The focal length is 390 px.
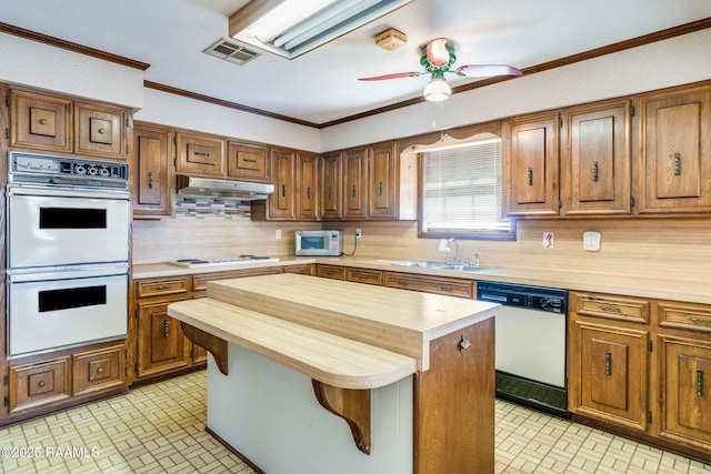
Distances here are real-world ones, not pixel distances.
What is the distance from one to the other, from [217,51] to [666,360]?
348 cm

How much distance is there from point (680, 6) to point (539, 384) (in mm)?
2442

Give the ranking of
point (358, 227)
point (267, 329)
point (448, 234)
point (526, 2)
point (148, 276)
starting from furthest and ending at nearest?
point (358, 227) > point (448, 234) > point (148, 276) > point (526, 2) > point (267, 329)

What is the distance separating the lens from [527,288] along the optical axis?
2742 millimetres

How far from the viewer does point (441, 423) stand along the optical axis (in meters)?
1.49

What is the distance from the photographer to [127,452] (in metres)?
2.25

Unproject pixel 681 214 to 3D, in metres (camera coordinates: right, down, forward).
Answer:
(2.07, -0.14, 2.48)

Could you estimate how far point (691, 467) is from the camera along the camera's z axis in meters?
2.12

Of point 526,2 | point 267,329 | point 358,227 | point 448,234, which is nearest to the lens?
point 267,329

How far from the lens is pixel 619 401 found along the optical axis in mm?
2395

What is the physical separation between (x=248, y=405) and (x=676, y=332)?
2.42 metres

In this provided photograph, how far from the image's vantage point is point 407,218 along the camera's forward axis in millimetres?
4164

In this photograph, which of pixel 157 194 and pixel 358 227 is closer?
pixel 157 194

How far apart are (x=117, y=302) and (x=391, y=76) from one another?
8.62 feet

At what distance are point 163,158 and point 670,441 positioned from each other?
166 inches

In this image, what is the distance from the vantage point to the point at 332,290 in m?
2.18

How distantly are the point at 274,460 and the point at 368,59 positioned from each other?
2.68 meters

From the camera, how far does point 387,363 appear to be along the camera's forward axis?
1.30m

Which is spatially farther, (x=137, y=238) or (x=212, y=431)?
(x=137, y=238)

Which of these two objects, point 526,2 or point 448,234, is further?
point 448,234

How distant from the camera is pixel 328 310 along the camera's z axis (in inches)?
65.9

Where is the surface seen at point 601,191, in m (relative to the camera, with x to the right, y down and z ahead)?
(1.74, -0.32, 2.76)

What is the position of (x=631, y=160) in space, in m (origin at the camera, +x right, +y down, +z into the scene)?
(1.87, -0.52, 2.63)
